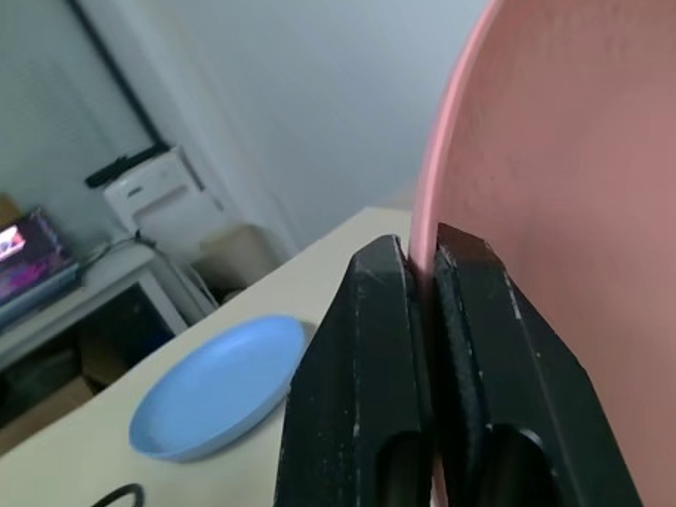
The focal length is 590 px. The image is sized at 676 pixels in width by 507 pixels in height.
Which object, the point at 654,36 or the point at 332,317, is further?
the point at 654,36

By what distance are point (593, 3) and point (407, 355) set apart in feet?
0.325

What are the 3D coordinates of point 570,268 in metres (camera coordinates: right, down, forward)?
(0.050, 0.003, 0.125)

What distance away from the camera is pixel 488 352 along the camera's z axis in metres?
0.066

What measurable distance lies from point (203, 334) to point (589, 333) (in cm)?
74.1

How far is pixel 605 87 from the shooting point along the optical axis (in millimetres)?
132

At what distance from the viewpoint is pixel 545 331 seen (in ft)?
0.226

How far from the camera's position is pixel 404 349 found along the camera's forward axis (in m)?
0.066

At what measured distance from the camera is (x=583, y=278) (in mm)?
126

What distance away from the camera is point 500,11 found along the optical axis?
3.76 inches

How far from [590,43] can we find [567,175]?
0.099ft

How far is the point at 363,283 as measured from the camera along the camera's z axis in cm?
7.5

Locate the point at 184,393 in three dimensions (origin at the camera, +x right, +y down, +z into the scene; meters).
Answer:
(-0.175, 0.160, 0.684)

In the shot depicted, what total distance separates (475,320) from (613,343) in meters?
0.074

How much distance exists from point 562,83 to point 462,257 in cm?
6.7

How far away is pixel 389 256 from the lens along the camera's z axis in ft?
0.264

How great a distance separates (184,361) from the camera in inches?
28.60

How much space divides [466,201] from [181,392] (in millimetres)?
636

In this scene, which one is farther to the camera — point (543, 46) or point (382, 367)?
point (543, 46)

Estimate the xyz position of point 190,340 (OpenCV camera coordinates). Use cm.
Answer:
(-20.2, 11.9, 81.6)

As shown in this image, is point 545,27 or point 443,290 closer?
point 443,290
